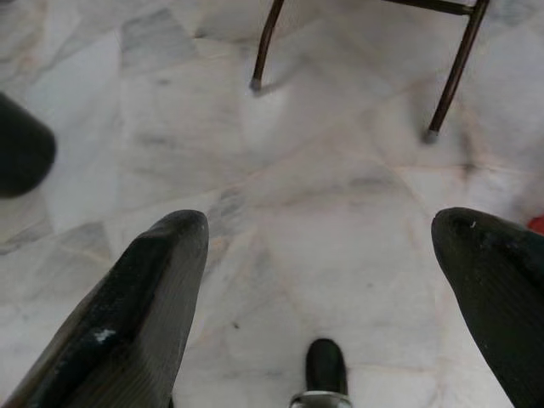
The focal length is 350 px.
| additional distance the point at <262, 213> beyond the point at <531, 261> | 69 centimetres. |
| additional distance the point at <209, 155> beyond the point at <223, 376> | 16 centimetres. |
| additional distance the point at <125, 14> beyond the table legs at pixel <263, 47> | 19 centimetres. |
| sensor-to-point at <240, 376> distance | 66 centimetres. |
